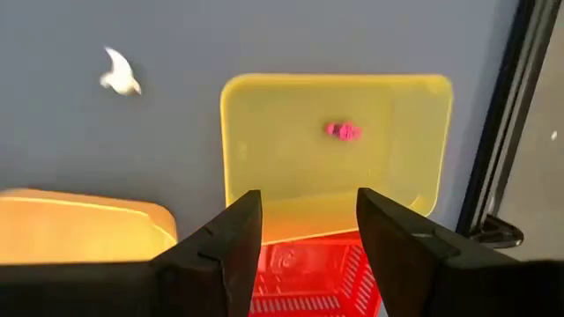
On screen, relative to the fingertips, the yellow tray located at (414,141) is higher.
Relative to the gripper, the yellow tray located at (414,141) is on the right.
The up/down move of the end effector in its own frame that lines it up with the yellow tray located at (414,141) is 2.4 centimetres down.
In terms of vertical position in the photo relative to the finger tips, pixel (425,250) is further down.
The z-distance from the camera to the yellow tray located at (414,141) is 26.8 centimetres.
